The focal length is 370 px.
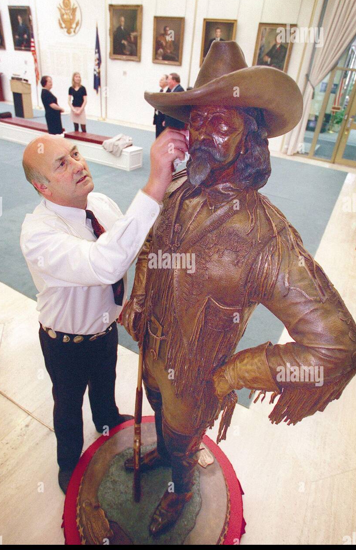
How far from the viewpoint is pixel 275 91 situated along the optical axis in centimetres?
112

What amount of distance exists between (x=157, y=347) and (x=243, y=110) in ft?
3.37

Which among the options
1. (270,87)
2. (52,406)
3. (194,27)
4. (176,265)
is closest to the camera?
(270,87)

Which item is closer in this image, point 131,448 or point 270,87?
point 270,87

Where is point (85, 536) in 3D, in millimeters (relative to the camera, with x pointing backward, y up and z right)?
(-1973, -1415, -501)

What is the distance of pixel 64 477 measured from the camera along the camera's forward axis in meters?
2.32

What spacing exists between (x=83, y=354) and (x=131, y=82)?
13254 millimetres

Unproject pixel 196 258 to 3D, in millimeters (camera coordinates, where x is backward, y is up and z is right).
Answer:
(-1394, 61, 68)

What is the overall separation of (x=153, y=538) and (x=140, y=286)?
1379 mm

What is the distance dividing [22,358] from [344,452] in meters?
2.74

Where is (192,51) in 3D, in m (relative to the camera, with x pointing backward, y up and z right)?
(-11.42, 6.79, 0.45)

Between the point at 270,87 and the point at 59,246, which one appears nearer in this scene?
the point at 270,87

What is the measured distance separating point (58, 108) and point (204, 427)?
890 centimetres

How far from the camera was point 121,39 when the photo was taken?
12.4m

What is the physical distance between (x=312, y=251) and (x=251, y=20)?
26.2 feet

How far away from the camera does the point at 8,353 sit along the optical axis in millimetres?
3318

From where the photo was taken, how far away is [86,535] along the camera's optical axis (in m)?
1.97

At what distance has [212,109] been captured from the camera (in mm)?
1226

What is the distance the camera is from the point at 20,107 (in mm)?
12666

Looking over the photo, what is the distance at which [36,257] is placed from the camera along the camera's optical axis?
161 centimetres

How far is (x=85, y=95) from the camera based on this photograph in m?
9.56

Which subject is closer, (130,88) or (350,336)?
(350,336)

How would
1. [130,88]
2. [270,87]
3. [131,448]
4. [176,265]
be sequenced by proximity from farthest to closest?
1. [130,88]
2. [131,448]
3. [176,265]
4. [270,87]
